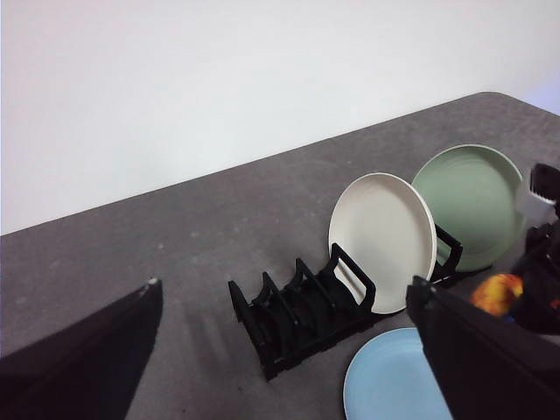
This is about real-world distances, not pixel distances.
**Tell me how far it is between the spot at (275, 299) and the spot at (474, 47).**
86.3 cm

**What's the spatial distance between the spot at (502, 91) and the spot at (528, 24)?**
18.3 cm

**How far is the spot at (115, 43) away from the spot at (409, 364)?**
70.1 cm

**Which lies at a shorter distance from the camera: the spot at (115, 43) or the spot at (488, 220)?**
The spot at (488, 220)

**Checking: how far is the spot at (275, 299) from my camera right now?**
59.6 cm

